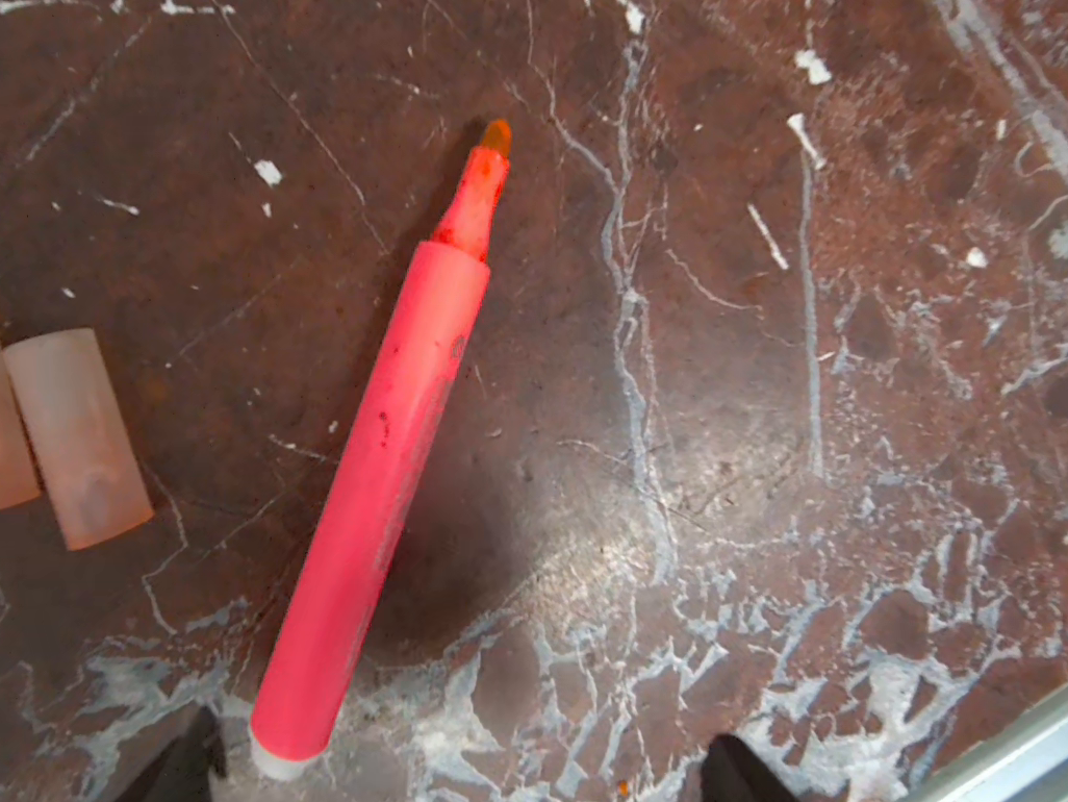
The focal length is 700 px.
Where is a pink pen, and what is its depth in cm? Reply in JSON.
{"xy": [316, 652], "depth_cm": 13.1}
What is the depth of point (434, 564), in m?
0.146
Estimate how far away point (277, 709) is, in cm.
13.0
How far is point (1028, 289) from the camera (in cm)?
16.1
